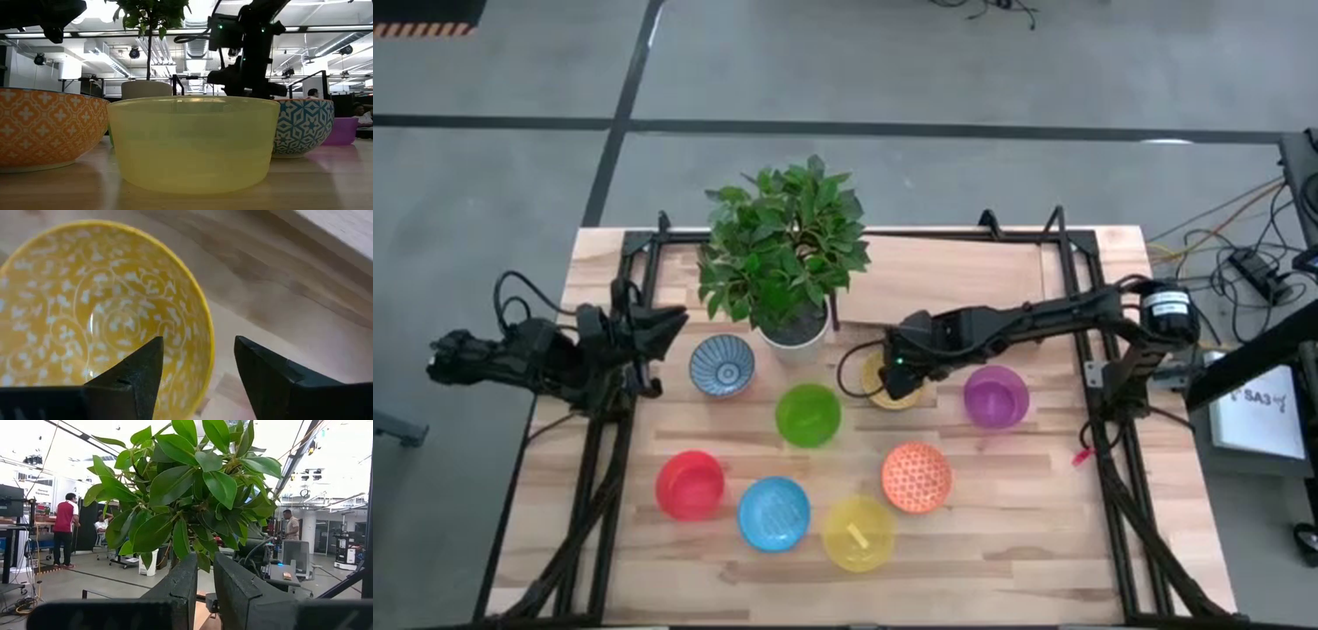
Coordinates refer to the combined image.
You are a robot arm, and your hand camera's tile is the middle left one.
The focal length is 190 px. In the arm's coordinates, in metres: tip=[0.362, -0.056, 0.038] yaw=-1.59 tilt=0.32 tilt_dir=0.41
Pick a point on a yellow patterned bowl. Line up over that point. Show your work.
Yellow patterned bowl: pixel (100, 310)
Going straight down, the gripper lands at: (204, 347)
Error right in the image ≈ -0.082 m
Error up in the image ≈ 0.020 m
Image right, in the arm's axes = (cos(yaw), sin(yaw)) = (cos(-1.59), sin(-1.59)) = (-0.019, -1.000)
Image up, in the arm's axes = (-sin(yaw), cos(yaw)) = (1.000, -0.019)
Move = error right × image right + error up × image up = -0.082 × (-0.019, -1.000) + 0.020 × (1.000, -0.019) = (0.022, 0.082) m
Goal = tip + move = (0.362, -0.056) + (0.022, 0.082) = (0.384, 0.026) m
Length of the move = √(0.022² + 0.082²) = 0.085 m
Lined up already (within 0.02 m)? 0.085 ≥ 0.02, so no
